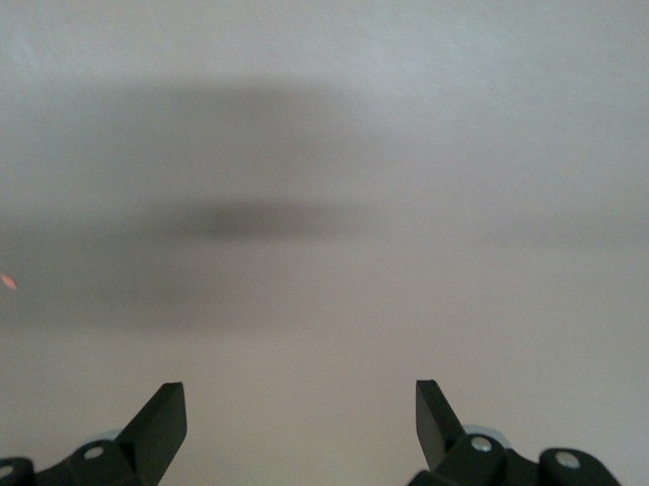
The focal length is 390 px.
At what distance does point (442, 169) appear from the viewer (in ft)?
1.240

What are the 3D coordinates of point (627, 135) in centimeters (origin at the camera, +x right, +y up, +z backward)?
(28.0, 10.2, -36.2)

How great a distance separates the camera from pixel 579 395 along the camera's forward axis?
18.65 inches

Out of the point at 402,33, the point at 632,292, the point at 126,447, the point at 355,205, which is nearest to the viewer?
the point at 126,447

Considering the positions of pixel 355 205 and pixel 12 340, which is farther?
pixel 12 340

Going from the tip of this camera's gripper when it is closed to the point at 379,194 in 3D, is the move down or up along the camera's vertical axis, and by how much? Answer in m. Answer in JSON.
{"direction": "up", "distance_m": 0.109}

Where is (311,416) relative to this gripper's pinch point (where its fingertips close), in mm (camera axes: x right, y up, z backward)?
(-8, -157, -329)

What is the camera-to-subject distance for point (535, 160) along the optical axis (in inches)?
14.66

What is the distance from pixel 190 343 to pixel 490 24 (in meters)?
0.444

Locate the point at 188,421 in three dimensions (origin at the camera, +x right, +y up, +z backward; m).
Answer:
(-0.178, -0.227, -0.499)

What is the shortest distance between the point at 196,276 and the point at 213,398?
0.167m

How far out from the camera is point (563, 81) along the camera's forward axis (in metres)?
0.347

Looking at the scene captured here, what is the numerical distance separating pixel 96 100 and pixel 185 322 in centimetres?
24.4

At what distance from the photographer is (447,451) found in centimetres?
11.1

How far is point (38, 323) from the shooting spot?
450 mm

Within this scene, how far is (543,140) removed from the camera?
14.40 inches

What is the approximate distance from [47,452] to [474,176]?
25.15 inches

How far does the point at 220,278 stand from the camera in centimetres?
42.5

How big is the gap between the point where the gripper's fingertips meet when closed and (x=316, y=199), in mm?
250

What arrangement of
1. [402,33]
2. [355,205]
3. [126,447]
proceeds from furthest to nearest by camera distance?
1. [355,205]
2. [402,33]
3. [126,447]

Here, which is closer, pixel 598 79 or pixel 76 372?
pixel 598 79

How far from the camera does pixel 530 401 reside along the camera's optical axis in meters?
0.478

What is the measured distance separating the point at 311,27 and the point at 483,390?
43.9 centimetres

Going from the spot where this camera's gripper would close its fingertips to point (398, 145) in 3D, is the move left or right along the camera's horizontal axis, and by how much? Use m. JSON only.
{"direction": "right", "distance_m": 0.078}

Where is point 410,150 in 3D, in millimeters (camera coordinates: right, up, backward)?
(79, 89, -372)

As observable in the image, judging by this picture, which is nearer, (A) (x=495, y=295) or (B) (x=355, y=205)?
(B) (x=355, y=205)

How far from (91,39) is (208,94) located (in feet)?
0.357
